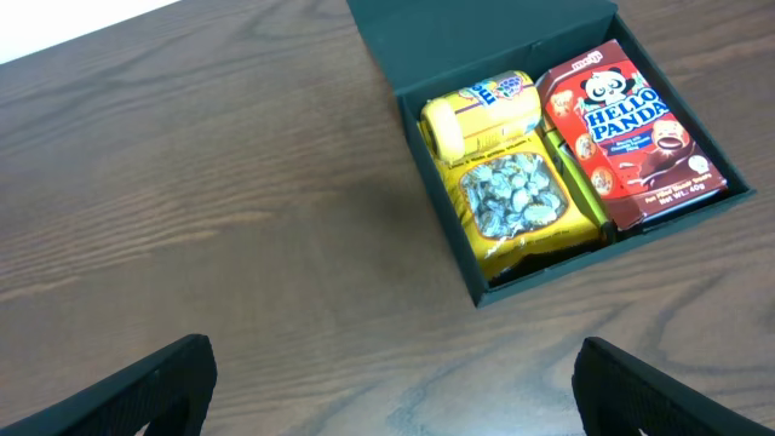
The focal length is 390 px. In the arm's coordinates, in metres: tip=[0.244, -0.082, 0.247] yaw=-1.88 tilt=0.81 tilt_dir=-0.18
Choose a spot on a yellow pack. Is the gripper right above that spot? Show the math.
Yellow pack: pixel (523, 219)
Spot straight below the gripper: (429, 361)
Offset right in the picture ≈ 0.083 m
Offset up in the picture ≈ 0.112 m
Picture right, in the arm's axes = (cos(yaw), sin(yaw)) = (cos(-1.88), sin(-1.88)) = (-0.304, -0.953)
Picture up, in the arm's axes = (-sin(yaw), cos(yaw)) = (0.953, -0.304)
Move = offset right × picture right + offset up × picture up = 0.083 × (-0.304, -0.953) + 0.112 × (0.953, -0.304) = (0.082, -0.113) m
New position = tip + move = (0.244, -0.082) + (0.082, -0.113) = (0.326, -0.195) m
Length of the move = √(0.082² + (-0.113)²) = 0.140 m
Lined up (within 0.02 m)? 0.140 ≥ 0.02, so no
